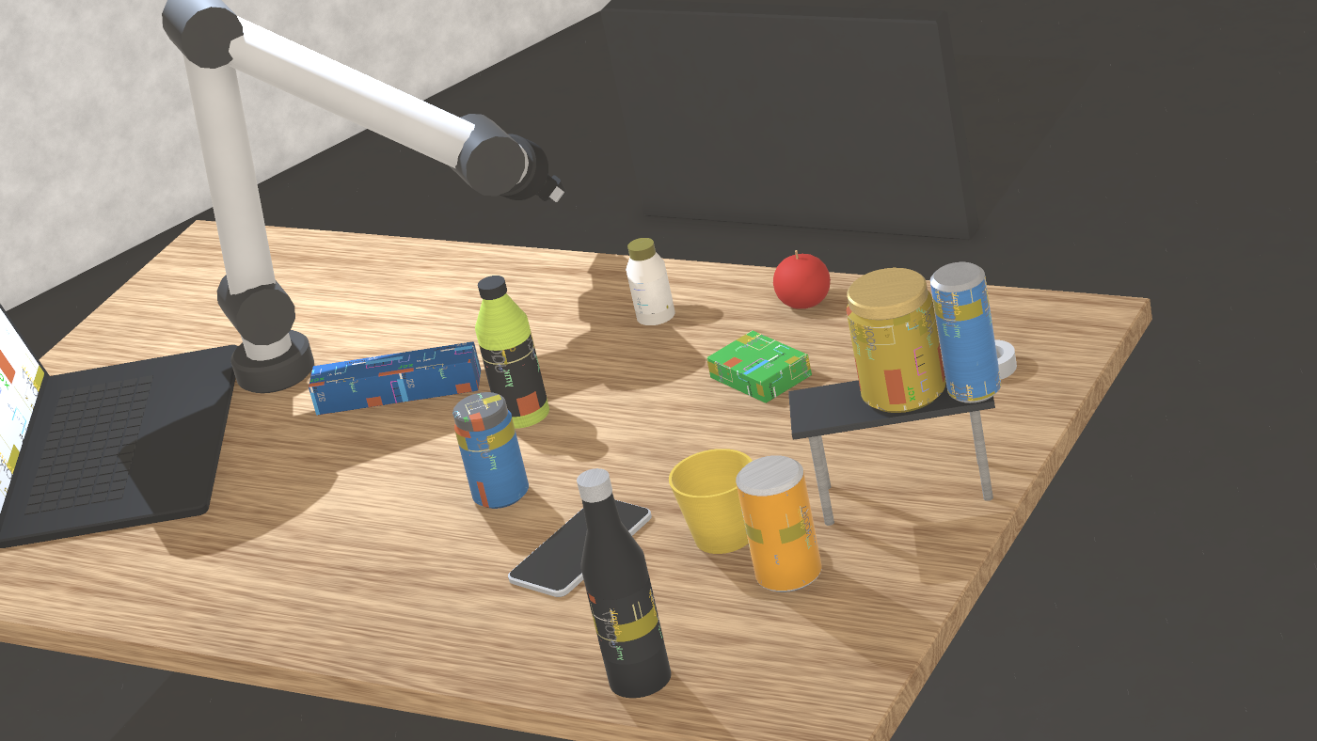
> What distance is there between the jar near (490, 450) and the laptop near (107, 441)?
approximately 0.54 metres
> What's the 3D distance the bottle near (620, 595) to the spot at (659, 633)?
approximately 0.07 metres
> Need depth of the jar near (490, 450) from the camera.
approximately 3.08 metres
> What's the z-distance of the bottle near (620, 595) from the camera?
approximately 2.73 metres
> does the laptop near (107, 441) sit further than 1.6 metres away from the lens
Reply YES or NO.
YES
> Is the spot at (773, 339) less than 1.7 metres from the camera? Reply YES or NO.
NO
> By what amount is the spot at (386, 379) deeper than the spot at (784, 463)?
approximately 0.46 metres
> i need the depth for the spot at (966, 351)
approximately 2.87 metres
